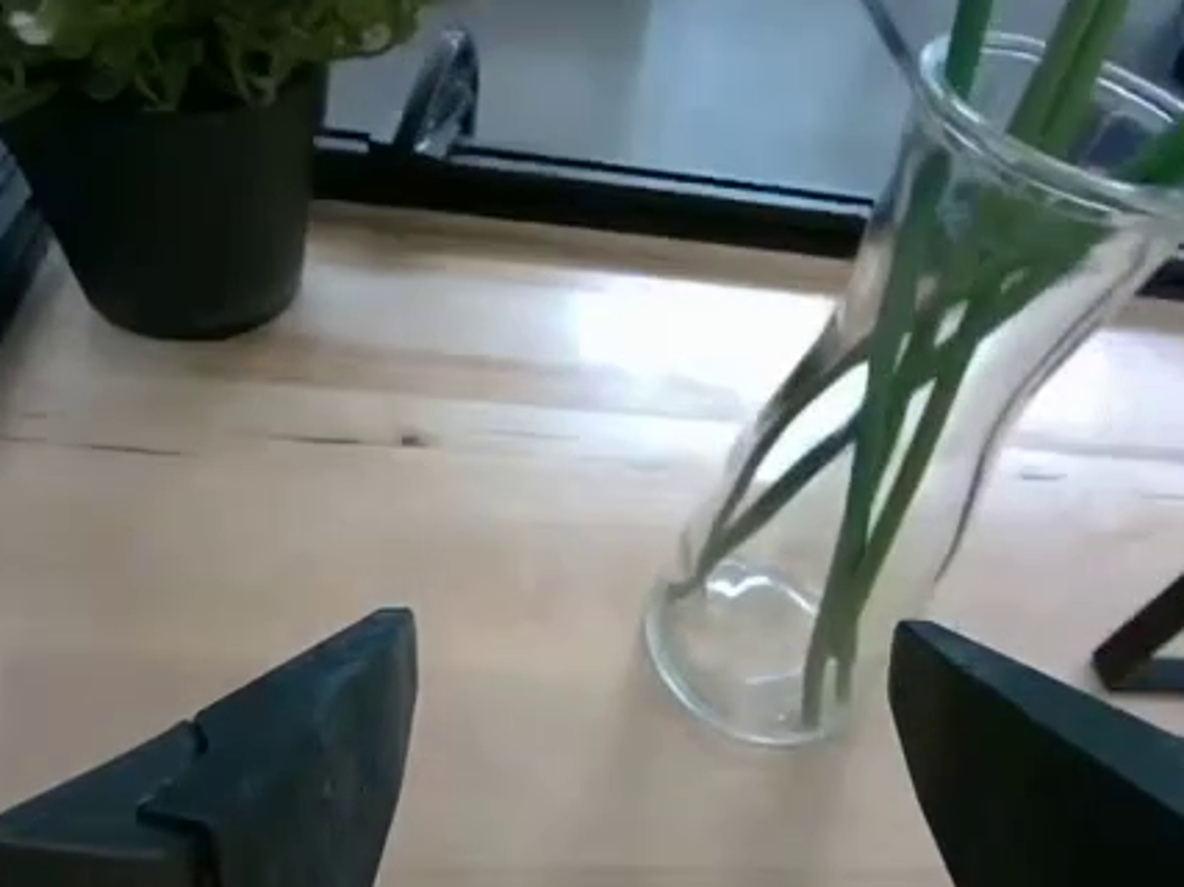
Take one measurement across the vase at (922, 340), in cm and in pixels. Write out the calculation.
Real size ≈ 15.2 cm
Endpoints: (669, 689), (1119, 70)
Size in the image = √((1119 - 669)² + (689 - 70)²) = 765 px
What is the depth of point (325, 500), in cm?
23.6
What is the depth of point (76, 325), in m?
0.259
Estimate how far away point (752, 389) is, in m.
0.294
